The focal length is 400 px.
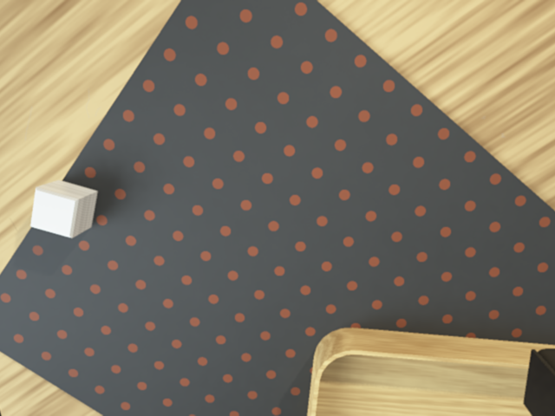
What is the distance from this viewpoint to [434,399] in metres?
0.23

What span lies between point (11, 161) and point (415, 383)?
0.25 metres

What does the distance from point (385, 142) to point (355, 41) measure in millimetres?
49

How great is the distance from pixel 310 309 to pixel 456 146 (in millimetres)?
114

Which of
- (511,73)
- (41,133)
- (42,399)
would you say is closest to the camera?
(511,73)

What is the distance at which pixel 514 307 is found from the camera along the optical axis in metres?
0.21

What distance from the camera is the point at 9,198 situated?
21.6cm

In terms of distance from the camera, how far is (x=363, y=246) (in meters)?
0.21

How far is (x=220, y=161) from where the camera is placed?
0.20 metres

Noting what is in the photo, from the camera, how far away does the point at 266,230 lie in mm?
210

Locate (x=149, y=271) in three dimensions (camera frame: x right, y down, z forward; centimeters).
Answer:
(-6.8, 3.4, 22.0)

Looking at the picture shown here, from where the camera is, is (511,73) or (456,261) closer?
(511,73)

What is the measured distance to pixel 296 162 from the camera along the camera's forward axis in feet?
0.66

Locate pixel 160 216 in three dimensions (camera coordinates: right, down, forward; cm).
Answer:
(-6.0, 0.4, 21.2)

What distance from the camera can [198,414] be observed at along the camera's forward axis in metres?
0.24

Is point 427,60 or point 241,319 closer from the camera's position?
point 427,60

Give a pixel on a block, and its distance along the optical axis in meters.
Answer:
(63, 208), 0.193 meters

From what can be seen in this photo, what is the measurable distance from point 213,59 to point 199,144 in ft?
0.13
